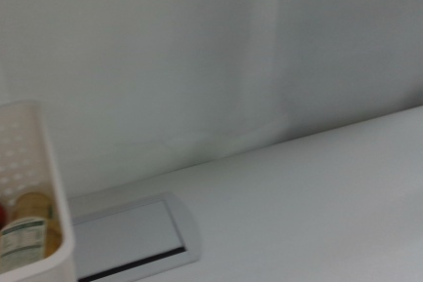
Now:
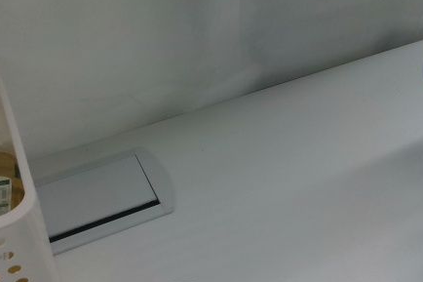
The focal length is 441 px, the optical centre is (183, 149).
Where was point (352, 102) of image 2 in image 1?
[382, 158]
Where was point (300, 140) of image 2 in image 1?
[329, 193]
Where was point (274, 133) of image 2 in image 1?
[303, 185]
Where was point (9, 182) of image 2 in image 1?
[43, 224]
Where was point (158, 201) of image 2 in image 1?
[184, 248]
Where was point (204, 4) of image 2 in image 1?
[237, 58]
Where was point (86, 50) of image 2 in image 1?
[123, 97]
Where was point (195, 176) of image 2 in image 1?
[222, 224]
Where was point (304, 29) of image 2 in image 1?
[335, 84]
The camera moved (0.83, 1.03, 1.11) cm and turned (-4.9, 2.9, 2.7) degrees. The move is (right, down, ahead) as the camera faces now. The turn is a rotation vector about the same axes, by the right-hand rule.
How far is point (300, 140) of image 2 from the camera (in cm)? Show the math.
Same point in image 1: (329, 193)
Lens distortion: small
With the camera's turn undone = (329, 193) rotated by (4.9, -2.9, -2.7) degrees = (305, 149)
Shift in y = 149 - 140 = 9 px, too small to triangulate
Depth ~ 52.0 cm
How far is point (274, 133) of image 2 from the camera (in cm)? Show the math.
Same point in image 1: (303, 185)
Lens distortion: small
With the camera's turn undone = (303, 185) rotated by (4.9, -2.9, -2.7) degrees = (280, 142)
Shift in y = 142 - 133 = 9 px, too small to triangulate
Depth ~ 53.6 cm
